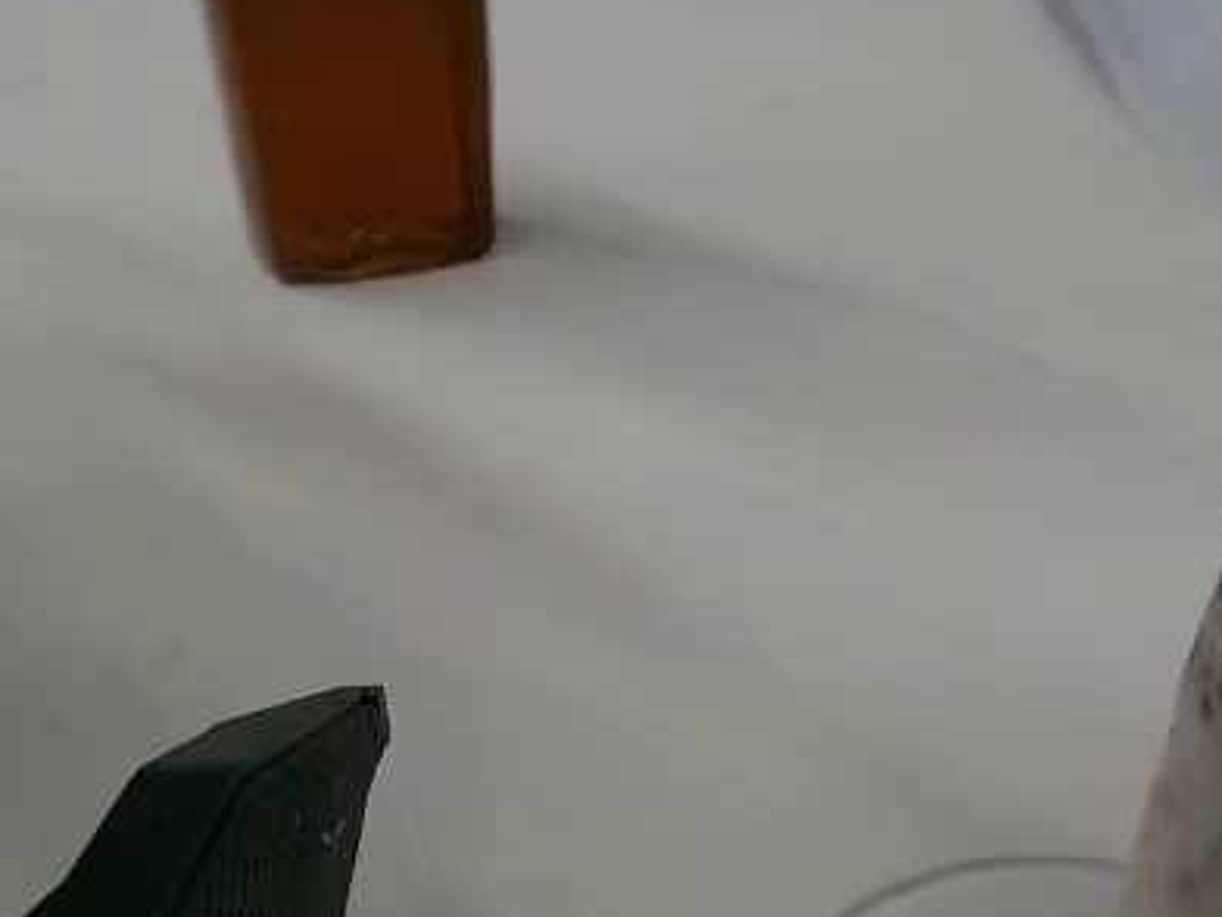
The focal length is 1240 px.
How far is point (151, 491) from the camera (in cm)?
19.2
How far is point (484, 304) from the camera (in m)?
0.260
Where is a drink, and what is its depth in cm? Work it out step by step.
Pixel: (353, 32)
Edge pixels: (228, 101), (486, 90)
Apparent size = √((486 - 228)² + (101 - 90)²) = 258 px
Real size ≈ 5.5 cm
Distance = focal length · real size / apparent size = 1240 · 5.5 / 258 = 26.4 cm
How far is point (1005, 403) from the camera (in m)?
0.224
